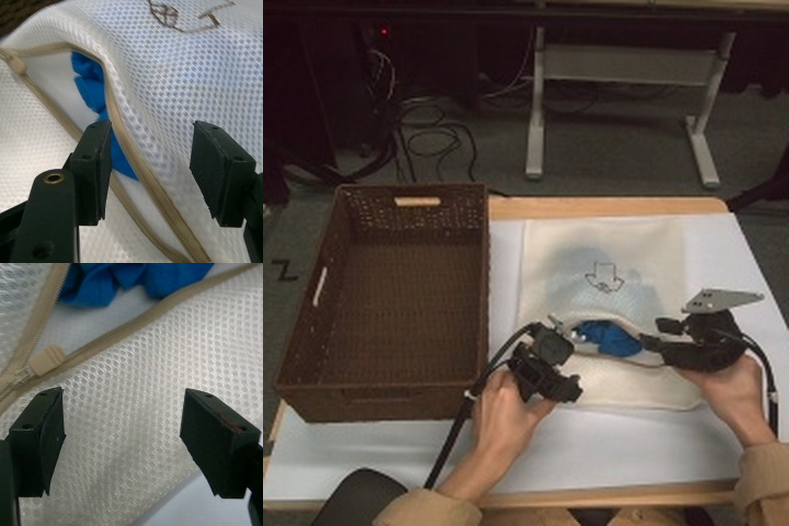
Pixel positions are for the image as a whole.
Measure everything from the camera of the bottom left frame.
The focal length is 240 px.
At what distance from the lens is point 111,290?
14.7 cm

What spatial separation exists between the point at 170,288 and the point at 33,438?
13.2cm

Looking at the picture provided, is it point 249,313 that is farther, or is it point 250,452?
point 249,313

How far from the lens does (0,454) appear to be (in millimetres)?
58

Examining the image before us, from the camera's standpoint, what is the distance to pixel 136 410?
0.120 metres

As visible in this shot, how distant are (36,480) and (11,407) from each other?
57mm

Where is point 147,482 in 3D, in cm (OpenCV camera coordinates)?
(0.7, 4.2, 11.4)

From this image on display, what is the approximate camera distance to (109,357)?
0.445 ft

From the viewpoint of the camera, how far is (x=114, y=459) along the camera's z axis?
0.107 metres

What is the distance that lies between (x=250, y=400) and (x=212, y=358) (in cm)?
3.0

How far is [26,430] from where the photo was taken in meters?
0.063

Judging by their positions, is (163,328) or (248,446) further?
(163,328)

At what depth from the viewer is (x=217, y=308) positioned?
15.3 centimetres

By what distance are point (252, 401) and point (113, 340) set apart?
8.3cm

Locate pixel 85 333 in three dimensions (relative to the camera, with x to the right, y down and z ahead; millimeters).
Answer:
(-29, -39, 150)

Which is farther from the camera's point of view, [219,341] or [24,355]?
[219,341]

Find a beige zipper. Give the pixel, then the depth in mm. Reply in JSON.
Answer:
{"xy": [34, 369], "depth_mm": 108}

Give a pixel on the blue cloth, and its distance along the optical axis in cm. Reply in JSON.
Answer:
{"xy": [115, 279], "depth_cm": 15.0}

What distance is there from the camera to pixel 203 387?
133 mm
